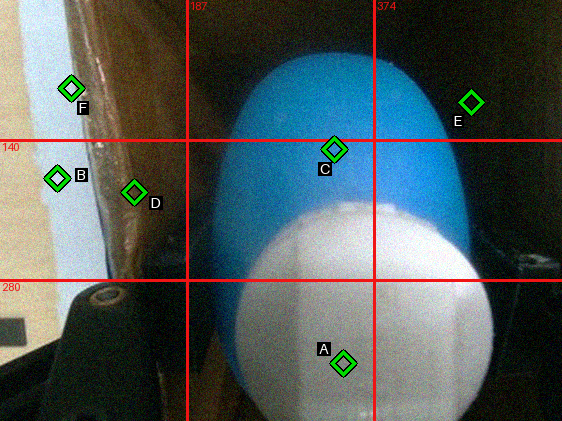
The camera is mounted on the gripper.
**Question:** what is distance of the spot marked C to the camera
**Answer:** Roughly 0.068 m from the viewpoint.

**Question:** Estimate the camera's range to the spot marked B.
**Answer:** Maybe 0.255 m.

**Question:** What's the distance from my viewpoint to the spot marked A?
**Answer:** 0.055 m, roughly.

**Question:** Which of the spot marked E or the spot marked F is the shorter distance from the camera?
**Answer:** The spot marked E, by the look of it.

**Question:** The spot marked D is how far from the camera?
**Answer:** Somewhere near 0.082 m.

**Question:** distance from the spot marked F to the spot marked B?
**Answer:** The distance is about 0.059 m.

